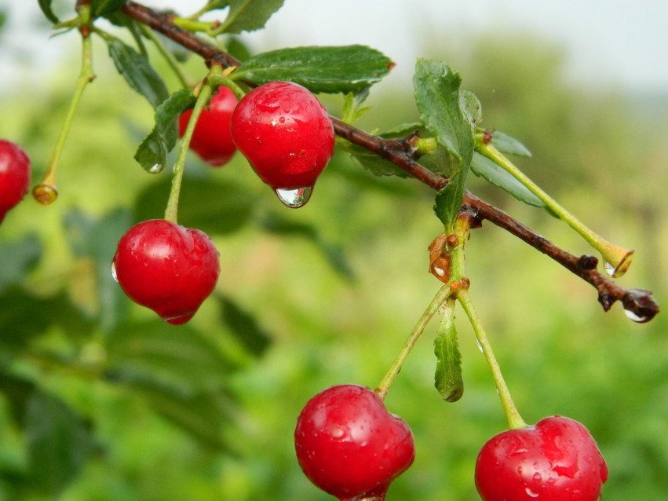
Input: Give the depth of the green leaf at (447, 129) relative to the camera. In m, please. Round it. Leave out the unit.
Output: 0.18
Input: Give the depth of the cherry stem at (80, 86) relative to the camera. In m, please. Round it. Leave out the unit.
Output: 0.21
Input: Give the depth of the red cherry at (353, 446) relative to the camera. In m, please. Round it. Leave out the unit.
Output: 0.19
